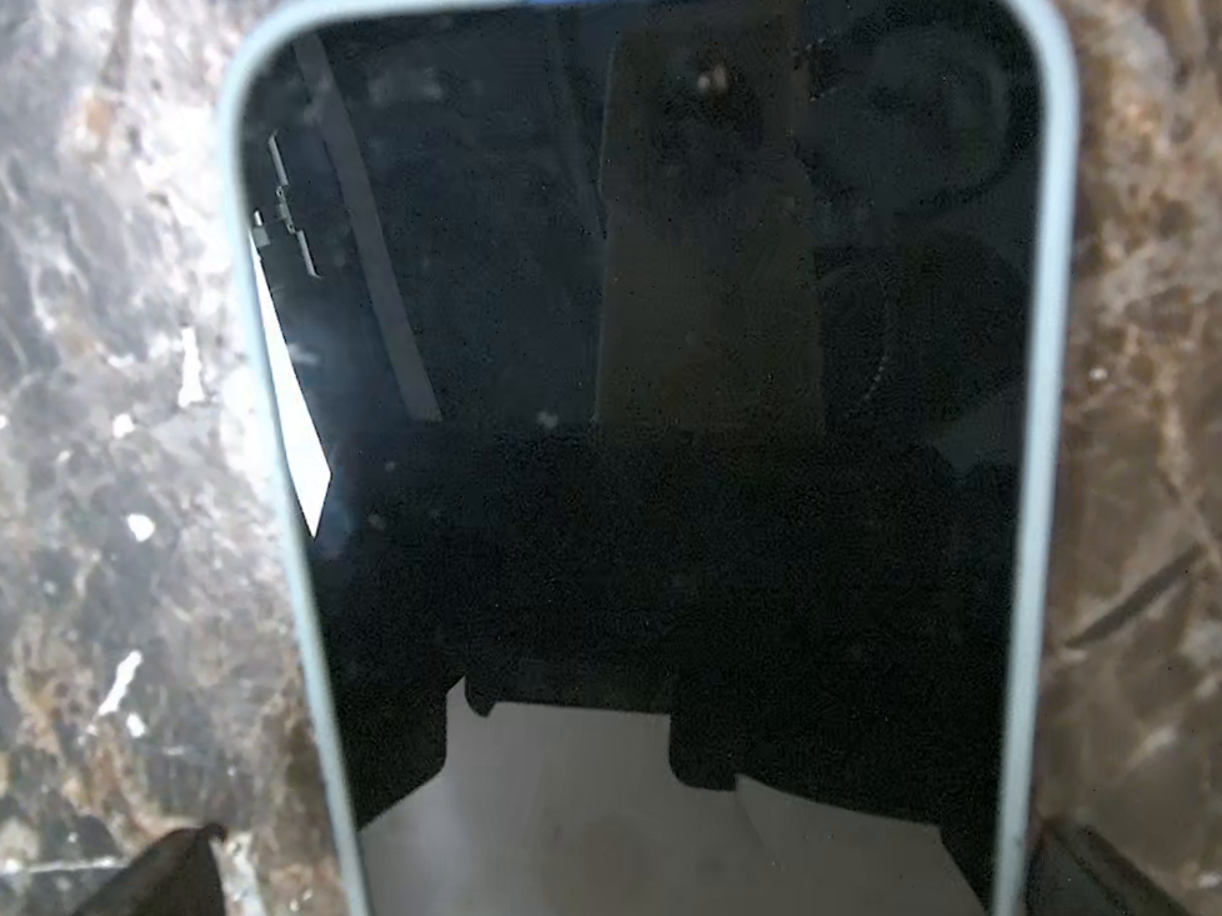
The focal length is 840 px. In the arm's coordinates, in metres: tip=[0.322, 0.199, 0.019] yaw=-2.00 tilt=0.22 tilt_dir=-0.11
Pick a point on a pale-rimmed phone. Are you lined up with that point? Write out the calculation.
Pale-rimmed phone: pixel (656, 426)
Going straight down, the gripper lands at: (617, 836)
Error right in the picture ≈ 0.004 m
Error up in the picture ≈ 0.048 m
Picture right, in the arm's axes = (cos(yaw), sin(yaw)) = (cos(-2.00), sin(-2.00)) = (-0.416, -0.909)
Picture up, in the arm's axes = (-sin(yaw), cos(yaw)) = (0.909, -0.416)
Move = error right · picture right + error up · picture up = 0.004 · (-0.416, -0.909) + 0.048 · (0.909, -0.416) = (0.042, -0.024) m
Target = tip + move = (0.322, 0.199) + (0.042, -0.024) = (0.364, 0.175) m
Distance to move = √(0.042² + (-0.024)²) = 0.048 m
Lined up (within 0.02 m)? 0.048 ≥ 0.02, so no
